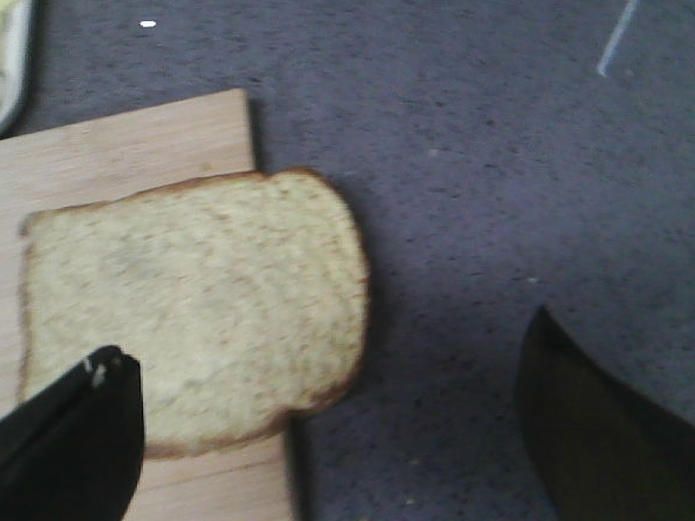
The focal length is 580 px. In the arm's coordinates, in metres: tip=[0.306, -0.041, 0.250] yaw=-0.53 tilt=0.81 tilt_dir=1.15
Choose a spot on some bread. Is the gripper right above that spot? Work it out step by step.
Bread: at (226, 281)
Spot straight below the gripper: (369, 443)
Offset right in the image: about -0.056 m
Offset up in the image: about 0.064 m
Image right, in the arm's axes = (cos(yaw), sin(yaw)) = (cos(-0.53), sin(-0.53)) = (0.863, -0.506)
Image up, in the arm's axes = (-sin(yaw), cos(yaw)) = (0.506, 0.863)
Move = offset right * image right + offset up * image up = -0.056 * (0.863, -0.506) + 0.064 * (0.506, 0.863) = (-0.016, 0.084) m
Target = tip + move = (0.306, -0.041) + (-0.016, 0.084) = (0.290, 0.043) m
Length of the move = sqrt((-0.016)^2 + 0.084^2) = 0.086 m
Lined up (within 0.02 m)? 0.086 >= 0.02, so no
